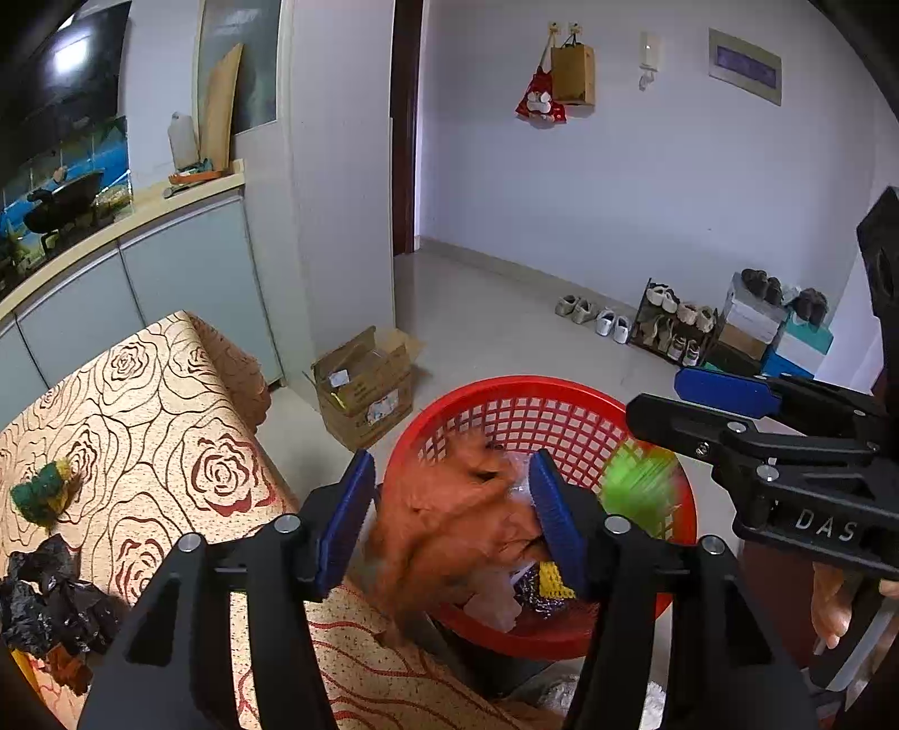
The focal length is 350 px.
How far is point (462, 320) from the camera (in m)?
1.60
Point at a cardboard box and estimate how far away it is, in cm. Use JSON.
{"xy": [366, 388], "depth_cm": 91.6}
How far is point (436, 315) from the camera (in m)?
1.63
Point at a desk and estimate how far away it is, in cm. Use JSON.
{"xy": [169, 427], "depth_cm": 20.0}
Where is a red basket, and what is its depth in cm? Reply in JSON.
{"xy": [540, 388], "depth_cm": 27.0}
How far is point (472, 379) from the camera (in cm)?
128.7
